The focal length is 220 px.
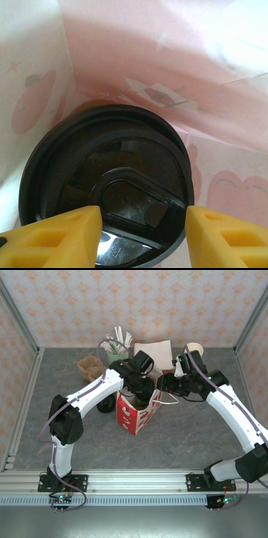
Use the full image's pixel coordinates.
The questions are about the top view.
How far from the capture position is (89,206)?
0.087 m

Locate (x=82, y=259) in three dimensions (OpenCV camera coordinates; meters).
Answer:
(-0.016, 0.040, 0.070)

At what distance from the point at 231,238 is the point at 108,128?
67 millimetres

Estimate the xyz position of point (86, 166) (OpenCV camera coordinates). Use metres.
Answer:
(-0.022, 0.015, 0.102)

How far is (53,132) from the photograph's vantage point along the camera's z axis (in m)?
0.107

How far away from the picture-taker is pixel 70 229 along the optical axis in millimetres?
71

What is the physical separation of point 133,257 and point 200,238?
5.1 centimetres

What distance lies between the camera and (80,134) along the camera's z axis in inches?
4.26

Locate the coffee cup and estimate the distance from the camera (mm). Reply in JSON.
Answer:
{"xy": [106, 179], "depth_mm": 101}

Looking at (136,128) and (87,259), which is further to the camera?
(136,128)

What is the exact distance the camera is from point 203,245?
0.228 ft

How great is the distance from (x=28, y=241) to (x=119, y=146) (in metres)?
0.053

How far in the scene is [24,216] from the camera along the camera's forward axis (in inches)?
4.06

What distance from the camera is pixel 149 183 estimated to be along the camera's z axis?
106mm

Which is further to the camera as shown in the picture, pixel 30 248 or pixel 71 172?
pixel 71 172

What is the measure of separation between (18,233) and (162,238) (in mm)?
69

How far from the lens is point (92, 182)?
10.3cm

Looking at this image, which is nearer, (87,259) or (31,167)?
(87,259)
